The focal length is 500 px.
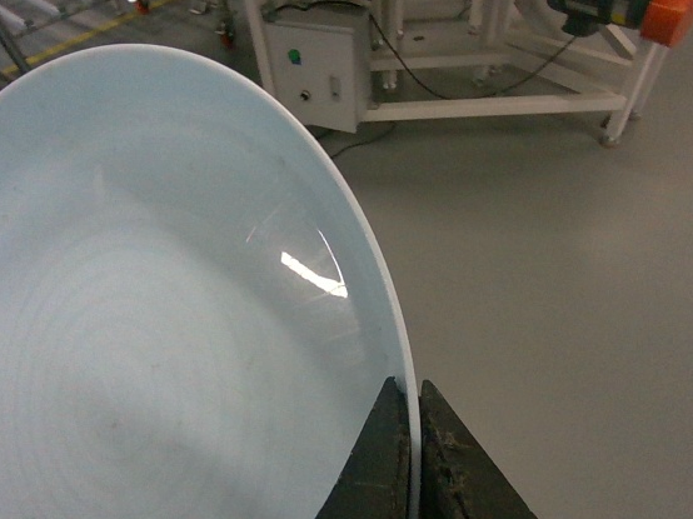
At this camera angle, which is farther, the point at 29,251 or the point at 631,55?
the point at 631,55

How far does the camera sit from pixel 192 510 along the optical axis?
0.396 feet

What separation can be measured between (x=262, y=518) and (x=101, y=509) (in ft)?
0.174

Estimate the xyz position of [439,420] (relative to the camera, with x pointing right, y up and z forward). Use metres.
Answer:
(0.015, -0.027, 0.081)

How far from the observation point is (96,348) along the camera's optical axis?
5.48 inches

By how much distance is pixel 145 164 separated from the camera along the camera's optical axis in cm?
13.8

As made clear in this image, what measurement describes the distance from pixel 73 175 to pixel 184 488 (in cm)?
9.3

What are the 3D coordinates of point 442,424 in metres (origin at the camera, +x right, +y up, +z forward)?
(0.016, -0.027, 0.080)

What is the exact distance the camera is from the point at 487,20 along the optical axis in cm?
177.2

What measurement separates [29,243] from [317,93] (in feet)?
4.550

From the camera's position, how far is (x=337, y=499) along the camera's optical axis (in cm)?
6.6

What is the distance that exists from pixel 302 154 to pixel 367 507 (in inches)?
2.55

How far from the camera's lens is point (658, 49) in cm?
152.0

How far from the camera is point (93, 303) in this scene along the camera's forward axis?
14.2 centimetres

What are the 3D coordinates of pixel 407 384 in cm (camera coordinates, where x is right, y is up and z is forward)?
(1.1, -2.2, 8.8)

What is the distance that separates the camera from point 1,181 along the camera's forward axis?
147 millimetres

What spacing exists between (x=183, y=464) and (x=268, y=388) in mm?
31

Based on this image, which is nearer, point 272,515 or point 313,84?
point 272,515

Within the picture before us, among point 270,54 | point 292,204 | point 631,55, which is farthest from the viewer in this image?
point 631,55

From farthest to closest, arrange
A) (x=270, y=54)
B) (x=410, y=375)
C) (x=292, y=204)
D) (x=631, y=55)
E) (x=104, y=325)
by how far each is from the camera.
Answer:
(x=631, y=55) > (x=270, y=54) > (x=104, y=325) > (x=292, y=204) > (x=410, y=375)

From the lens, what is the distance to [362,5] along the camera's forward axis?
1.375 metres

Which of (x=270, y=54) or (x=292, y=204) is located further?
(x=270, y=54)

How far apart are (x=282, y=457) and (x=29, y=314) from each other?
9.1 centimetres
